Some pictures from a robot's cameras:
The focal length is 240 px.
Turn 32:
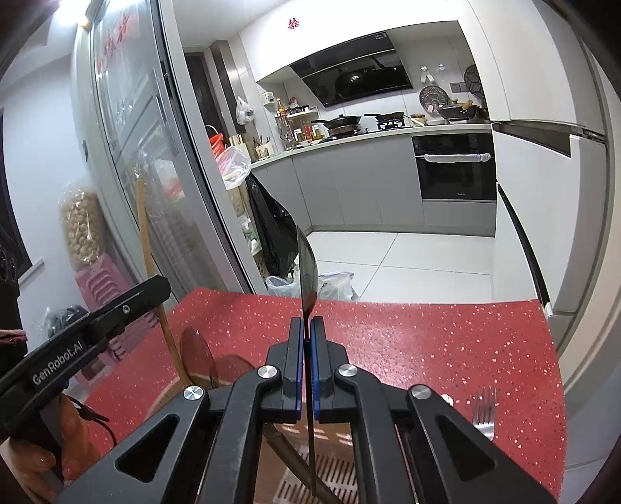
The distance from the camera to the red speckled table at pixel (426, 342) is 26.9 centimetres.
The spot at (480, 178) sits 114.1 centimetres from the camera.
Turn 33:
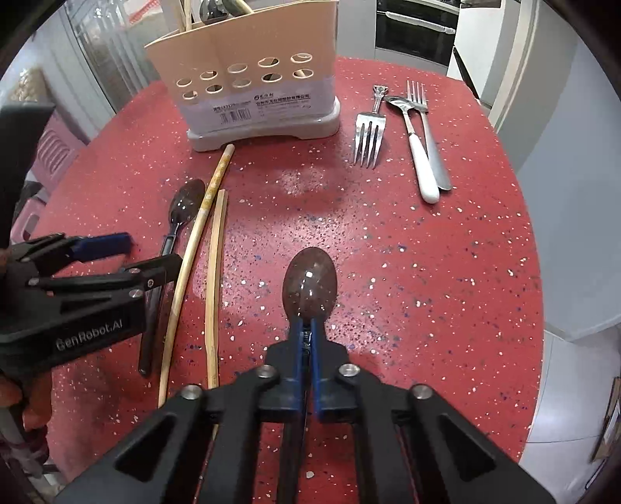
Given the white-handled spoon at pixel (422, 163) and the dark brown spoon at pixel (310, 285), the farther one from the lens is the white-handled spoon.
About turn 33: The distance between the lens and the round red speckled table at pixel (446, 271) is 13.6 centimetres.
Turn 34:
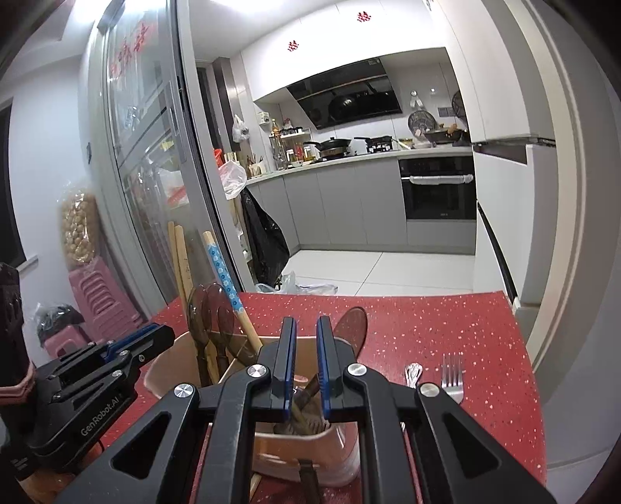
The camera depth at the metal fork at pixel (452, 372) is 21.2 centimetres.
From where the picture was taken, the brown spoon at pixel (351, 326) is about 13.0 centimetres away.
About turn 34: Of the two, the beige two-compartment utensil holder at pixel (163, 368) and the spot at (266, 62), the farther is the spot at (266, 62).
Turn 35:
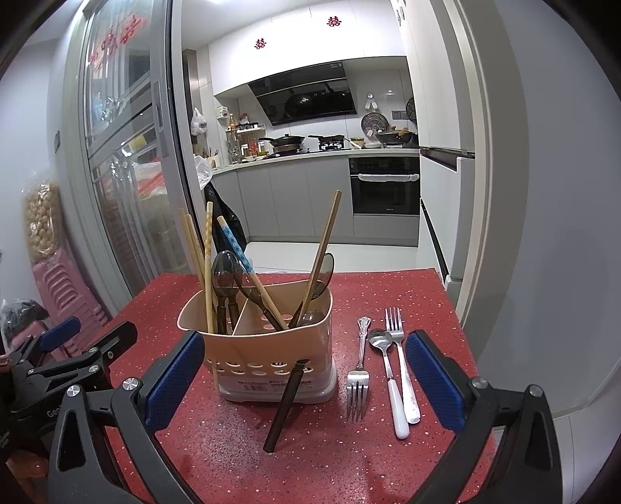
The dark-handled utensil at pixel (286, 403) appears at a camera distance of 20.4 centimetres.
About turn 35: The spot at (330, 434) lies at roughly 21.2 centimetres from the camera.
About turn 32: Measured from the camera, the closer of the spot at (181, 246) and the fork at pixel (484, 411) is the fork at pixel (484, 411).
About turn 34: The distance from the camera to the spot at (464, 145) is 124.9 centimetres.
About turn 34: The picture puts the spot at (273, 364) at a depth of 8.4 centimetres.
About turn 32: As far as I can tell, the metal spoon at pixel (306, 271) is 13.7 centimetres from the camera.
